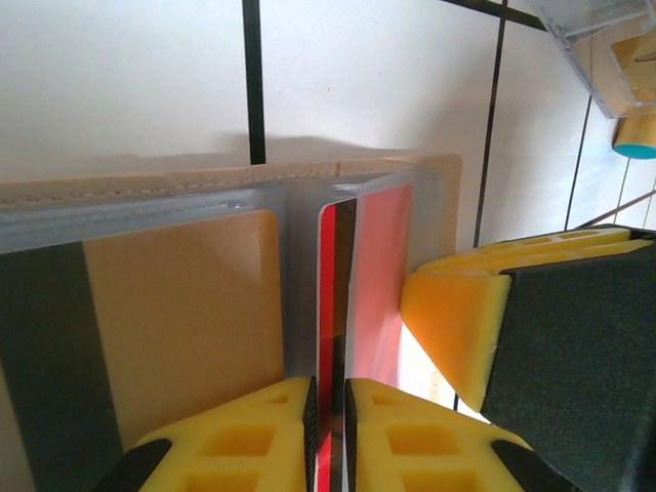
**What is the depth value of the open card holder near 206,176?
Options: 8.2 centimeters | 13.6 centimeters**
8.2 centimeters

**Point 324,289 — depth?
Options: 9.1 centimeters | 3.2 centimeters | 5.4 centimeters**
9.1 centimeters

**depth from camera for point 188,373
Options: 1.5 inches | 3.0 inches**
3.0 inches

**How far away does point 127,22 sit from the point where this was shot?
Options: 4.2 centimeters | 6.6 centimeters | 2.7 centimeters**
6.6 centimeters

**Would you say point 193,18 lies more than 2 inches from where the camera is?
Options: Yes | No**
Yes

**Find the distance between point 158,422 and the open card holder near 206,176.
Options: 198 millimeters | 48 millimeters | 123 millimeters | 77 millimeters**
48 millimeters

